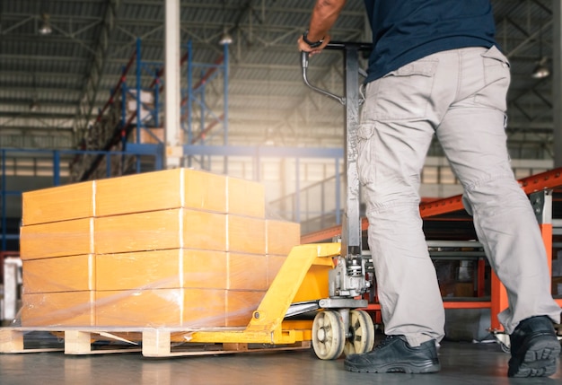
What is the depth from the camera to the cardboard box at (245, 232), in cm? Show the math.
Opposite edges: (226, 233), (265, 233)
Real span across the view: about 21.3 cm
Span in pixels = 265 - 226 = 39 px
Focal length: about 760 px
Depth = focal length * real span / span in pixels = 760 * 21.3 / 39 = 415.1 cm
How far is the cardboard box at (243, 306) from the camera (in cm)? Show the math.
Opposite edges: (225, 295), (264, 295)
Real span across the view: about 20.8 cm
Span in pixels = 264 - 225 = 39 px
Depth = focal length * real span / span in pixels = 760 * 20.8 / 39 = 405.3 cm
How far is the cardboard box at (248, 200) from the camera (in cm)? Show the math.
Opposite edges: (245, 180), (245, 215)
Real span across the view: about 19.7 cm
Span in pixels = 215 - 180 = 35 px
Depth = focal length * real span / span in pixels = 760 * 19.7 / 35 = 427.8 cm
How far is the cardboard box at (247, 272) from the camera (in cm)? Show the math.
Opposite edges: (226, 272), (267, 272)
Real span across the view: about 22.1 cm
Span in pixels = 267 - 226 = 41 px
Depth = focal length * real span / span in pixels = 760 * 22.1 / 41 = 409.7 cm
